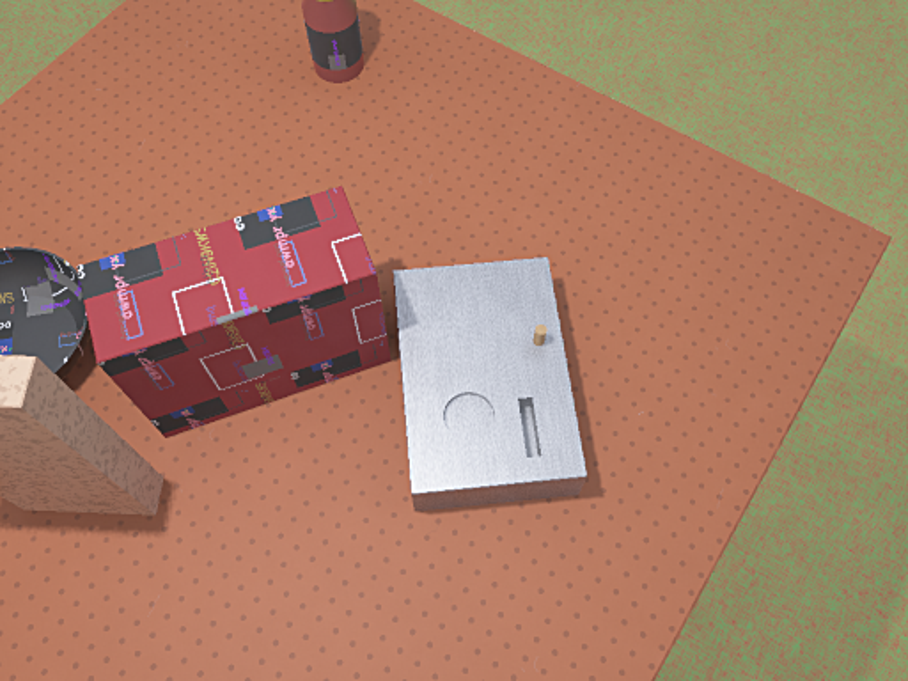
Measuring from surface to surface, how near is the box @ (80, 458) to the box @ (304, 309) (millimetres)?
27 mm.
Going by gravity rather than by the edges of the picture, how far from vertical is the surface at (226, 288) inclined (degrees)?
90 degrees.
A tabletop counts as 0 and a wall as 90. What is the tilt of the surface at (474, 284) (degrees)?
0 degrees.
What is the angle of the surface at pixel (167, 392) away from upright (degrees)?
0 degrees.
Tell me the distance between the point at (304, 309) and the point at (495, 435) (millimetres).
141 mm.
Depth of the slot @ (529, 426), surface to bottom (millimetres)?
16 mm.
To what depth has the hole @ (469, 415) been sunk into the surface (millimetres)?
5 mm.
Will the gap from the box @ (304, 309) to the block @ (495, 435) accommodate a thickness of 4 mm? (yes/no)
Yes.
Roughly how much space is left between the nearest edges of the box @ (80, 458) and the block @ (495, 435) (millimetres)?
162 mm.
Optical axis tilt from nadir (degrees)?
26 degrees.
